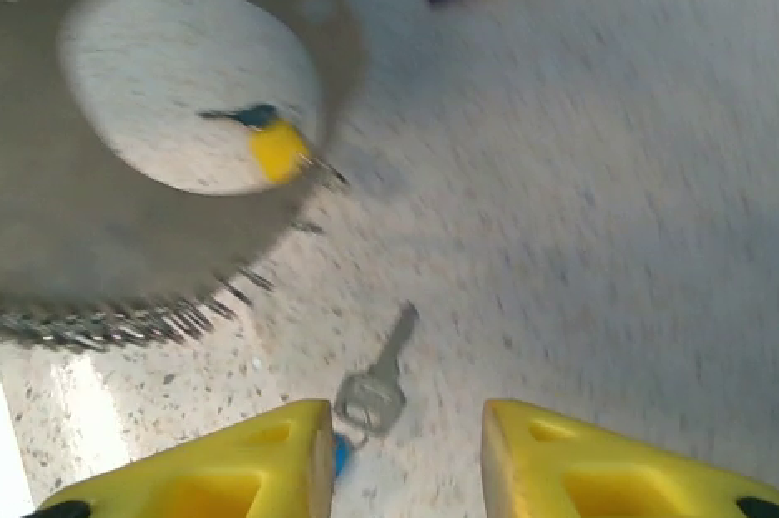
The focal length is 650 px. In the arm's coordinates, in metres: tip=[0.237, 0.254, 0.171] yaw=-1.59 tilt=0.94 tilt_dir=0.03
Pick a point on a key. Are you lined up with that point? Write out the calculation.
Key: at (371, 400)
Spot straight below the gripper: (434, 491)
Error right in the image ≈ -0.025 m
Error up in the image ≈ 0.032 m
Image right, in the arm's axes = (cos(yaw), sin(yaw)) = (cos(-1.59), sin(-1.59)) = (-0.019, -1.000)
Image up, in the arm's axes = (-sin(yaw), cos(yaw)) = (1.000, -0.019)
Move = error right × image right + error up × image up = -0.025 × (-0.019, -1.000) + 0.032 × (1.000, -0.019) = (0.032, 0.024) m
Goal = tip + move = (0.237, 0.254) + (0.032, 0.024) = (0.269, 0.278) m
Distance to move = √(0.032² + 0.024²) = 0.040 m
Lined up (within 0.02 m)? 0.040 ≥ 0.02, so no
